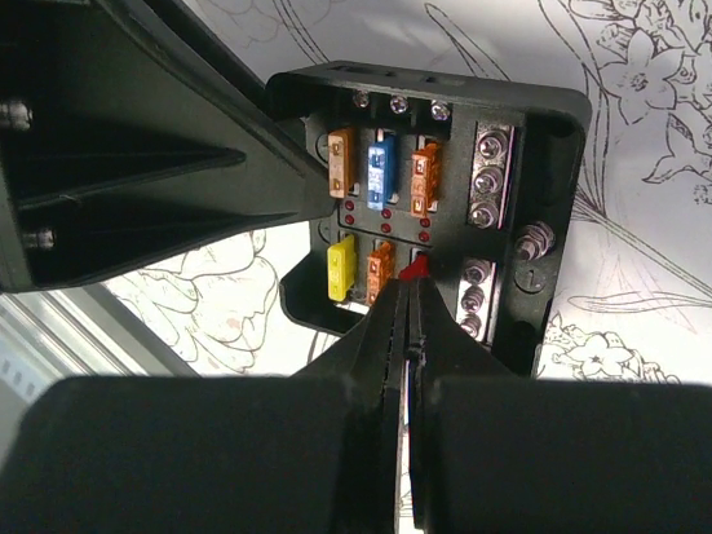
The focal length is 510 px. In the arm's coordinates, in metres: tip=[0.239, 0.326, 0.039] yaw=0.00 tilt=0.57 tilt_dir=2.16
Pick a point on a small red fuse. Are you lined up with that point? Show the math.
Small red fuse: at (414, 265)
Spot straight below the gripper: (435, 237)
Error right in the image ≈ 0.004 m
Error up in the image ≈ 0.004 m
Image right, in the arm's axes = (cos(yaw), sin(yaw)) = (cos(0.00), sin(0.00)) = (1.000, 0.000)
Image up, in the arm's axes = (-sin(yaw), cos(yaw)) = (0.000, 1.000)
Move = error right × image right + error up × image up = 0.004 × (1.000, 0.000) + 0.004 × (0.000, 1.000) = (0.004, 0.004) m
New position = tip + move = (0.239, 0.326) + (0.004, 0.004) = (0.243, 0.330) m
Length of the move = √(0.004² + 0.004²) = 0.006 m
Lined up (within 0.02 m)? 0.006 < 0.02, so yes
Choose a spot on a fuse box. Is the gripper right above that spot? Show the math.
Fuse box: at (556, 133)
Spot straight below the gripper: (435, 237)
Error right in the image ≈ 0.041 m
Error up in the image ≈ 0.046 m
Image right, in the arm's axes = (cos(yaw), sin(yaw)) = (cos(0.00), sin(0.00)) = (1.000, 0.000)
Image up, in the arm's axes = (-sin(yaw), cos(yaw)) = (0.000, 1.000)
Move = error right × image right + error up × image up = 0.041 × (1.000, 0.000) + 0.046 × (0.000, 1.000) = (0.041, 0.046) m
New position = tip + move = (0.239, 0.326) + (0.041, 0.046) = (0.280, 0.372) m
Length of the move = √(0.041² + 0.046²) = 0.062 m
Lined up (within 0.02 m)? 0.062 ≥ 0.02, so no
